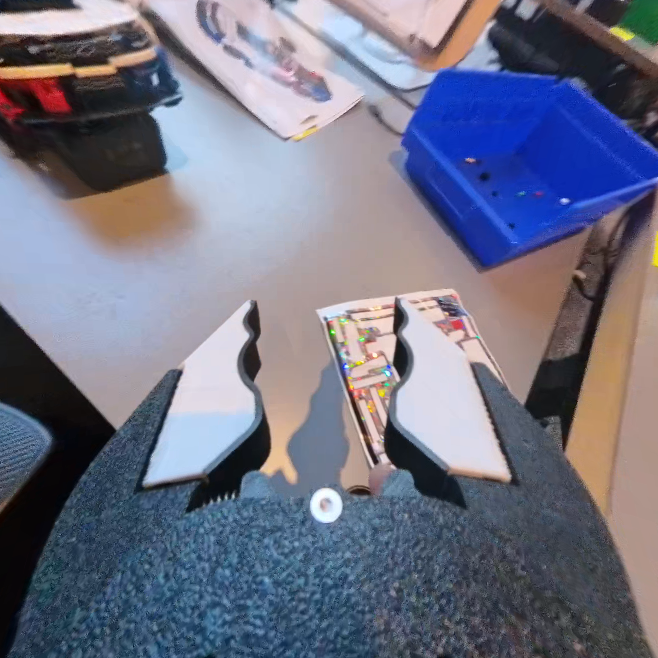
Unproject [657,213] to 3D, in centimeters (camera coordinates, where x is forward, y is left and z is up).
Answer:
(34.5, -41.1, 14.4)

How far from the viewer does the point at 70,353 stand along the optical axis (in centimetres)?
18.4

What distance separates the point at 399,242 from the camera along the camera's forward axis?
12.24 inches

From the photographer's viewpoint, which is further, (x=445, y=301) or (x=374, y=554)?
(x=445, y=301)

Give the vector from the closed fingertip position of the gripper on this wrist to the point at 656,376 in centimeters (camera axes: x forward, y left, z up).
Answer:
(4.1, -23.0, -4.8)

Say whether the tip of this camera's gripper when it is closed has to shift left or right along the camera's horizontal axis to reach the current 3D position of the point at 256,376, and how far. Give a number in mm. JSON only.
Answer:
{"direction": "left", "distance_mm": 54}

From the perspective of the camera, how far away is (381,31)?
0.414 metres

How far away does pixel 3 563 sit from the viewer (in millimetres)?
221

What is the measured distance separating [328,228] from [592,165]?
43.7 cm

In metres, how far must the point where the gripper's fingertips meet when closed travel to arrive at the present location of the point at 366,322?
0.105

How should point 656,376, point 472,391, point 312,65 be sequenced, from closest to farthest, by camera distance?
point 472,391
point 656,376
point 312,65

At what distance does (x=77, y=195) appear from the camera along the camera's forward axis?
23.6 cm

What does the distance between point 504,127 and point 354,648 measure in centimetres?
56.6

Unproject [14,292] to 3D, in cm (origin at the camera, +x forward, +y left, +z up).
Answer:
(19.1, 21.8, 2.5)

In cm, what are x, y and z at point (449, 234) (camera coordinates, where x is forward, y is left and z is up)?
(34.0, -14.9, 11.6)

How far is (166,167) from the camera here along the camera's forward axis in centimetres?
27.3

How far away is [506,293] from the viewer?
0.318m

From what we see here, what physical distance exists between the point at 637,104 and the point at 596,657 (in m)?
1.945

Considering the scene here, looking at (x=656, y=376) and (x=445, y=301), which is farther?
(x=445, y=301)

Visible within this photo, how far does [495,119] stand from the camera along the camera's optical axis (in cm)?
38.5

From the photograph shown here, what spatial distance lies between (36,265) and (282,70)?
0.401 meters

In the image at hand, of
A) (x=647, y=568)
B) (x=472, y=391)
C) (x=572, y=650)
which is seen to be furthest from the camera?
(x=647, y=568)

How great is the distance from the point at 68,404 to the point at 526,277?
1.572 feet

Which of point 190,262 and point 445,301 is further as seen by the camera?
point 445,301

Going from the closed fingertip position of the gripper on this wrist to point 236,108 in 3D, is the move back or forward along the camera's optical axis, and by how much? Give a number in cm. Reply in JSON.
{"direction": "forward", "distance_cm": 18.8}

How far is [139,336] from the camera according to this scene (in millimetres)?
199

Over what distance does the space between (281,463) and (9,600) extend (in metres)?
0.234
